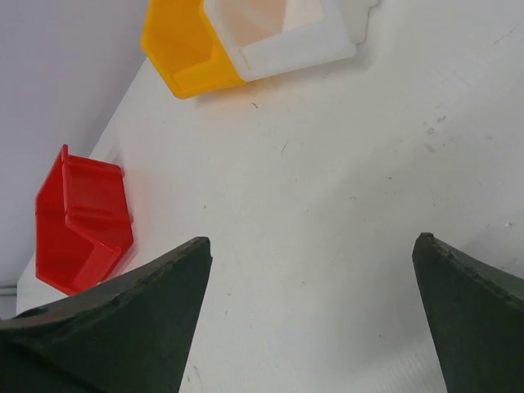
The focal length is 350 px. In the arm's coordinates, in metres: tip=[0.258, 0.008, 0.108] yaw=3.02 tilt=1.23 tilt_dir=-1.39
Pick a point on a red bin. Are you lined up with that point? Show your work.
Red bin: pixel (81, 210)
Going straight down, the gripper lands at: (413, 256)
Gap right in the image ≈ -0.398 m
Gap up in the image ≈ 0.071 m
Image right, in the arm's axes = (cos(yaw), sin(yaw)) = (cos(3.02), sin(3.02)) = (-0.993, 0.121)
Image up, in the arm's axes = (-sin(yaw), cos(yaw)) = (-0.121, -0.993)
Move = gap right · image right + gap up · image up = -0.398 · (-0.993, 0.121) + 0.071 · (-0.121, -0.993) = (0.387, -0.119) m
New position = tip + move = (0.258, 0.008) + (0.387, -0.119) = (0.645, -0.111) m
Distance to move = √(0.387² + (-0.119)²) = 0.405 m
Lined up (within 0.02 m)? 0.405 ≥ 0.02, so no
